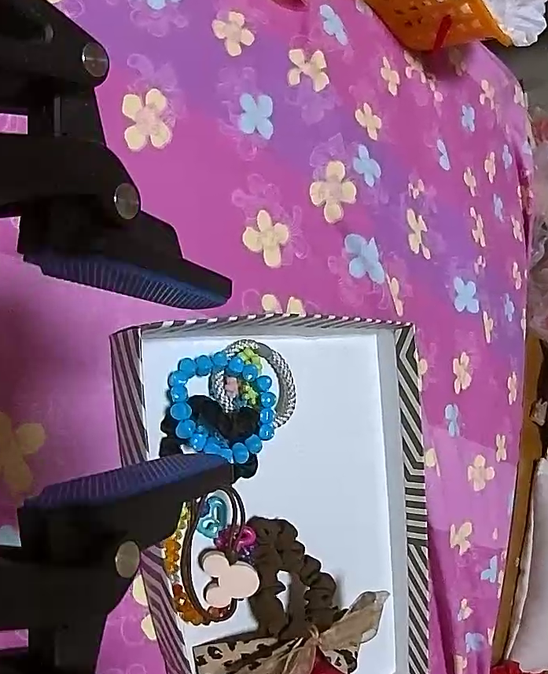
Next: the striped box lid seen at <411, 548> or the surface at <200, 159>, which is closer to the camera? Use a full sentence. Between the striped box lid seen at <411, 548> and the surface at <200, 159>, the one that comes first in depth is the surface at <200, 159>.
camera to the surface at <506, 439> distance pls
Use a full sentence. The distance from the camera to the surface at <506, 439> is 563 mm.
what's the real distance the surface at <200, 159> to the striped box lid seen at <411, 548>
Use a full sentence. The Euclidean distance from the surface at <200, 159> to the striped box lid seen at <411, 548> measures 333 mm.
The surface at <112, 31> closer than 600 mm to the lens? Yes.
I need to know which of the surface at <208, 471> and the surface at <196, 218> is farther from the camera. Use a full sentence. In this photo, of the surface at <208, 471> and the surface at <196, 218>, the more distant one is the surface at <196, 218>.
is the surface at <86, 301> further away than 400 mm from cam No.
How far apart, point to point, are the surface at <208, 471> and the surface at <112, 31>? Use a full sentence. A straight line from the surface at <208, 471> to the surface at <112, 31> would be 274 mm long.
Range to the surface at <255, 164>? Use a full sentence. From where the picture was taken, the surface at <255, 164> is about 316 mm away.
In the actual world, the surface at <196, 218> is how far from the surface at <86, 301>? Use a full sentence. The surface at <196, 218> and the surface at <86, 301> are 86 mm apart.
